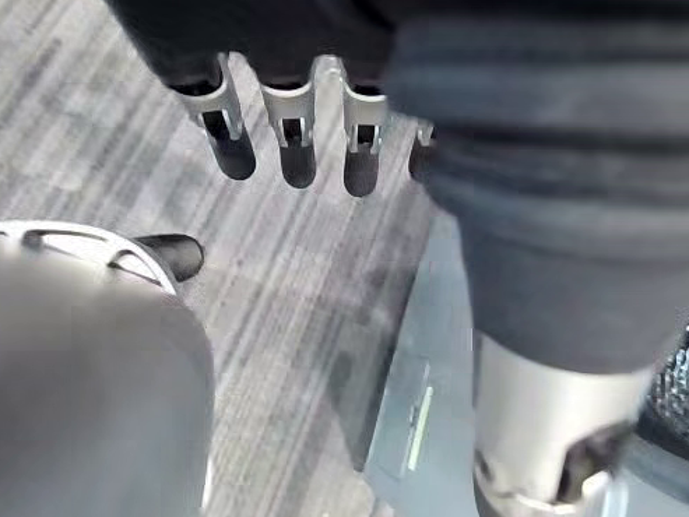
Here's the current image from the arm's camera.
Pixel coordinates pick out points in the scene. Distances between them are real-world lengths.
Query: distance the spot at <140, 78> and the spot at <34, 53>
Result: 12.6cm
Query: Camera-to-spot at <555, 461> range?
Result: 7.9cm
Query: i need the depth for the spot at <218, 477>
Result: 54.3cm
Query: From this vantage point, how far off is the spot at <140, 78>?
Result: 58.3cm
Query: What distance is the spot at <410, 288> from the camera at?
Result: 66.9cm
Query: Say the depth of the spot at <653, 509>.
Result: 25.6cm
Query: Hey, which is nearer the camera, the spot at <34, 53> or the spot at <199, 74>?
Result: the spot at <199, 74>
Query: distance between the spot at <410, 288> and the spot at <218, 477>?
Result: 37.1cm
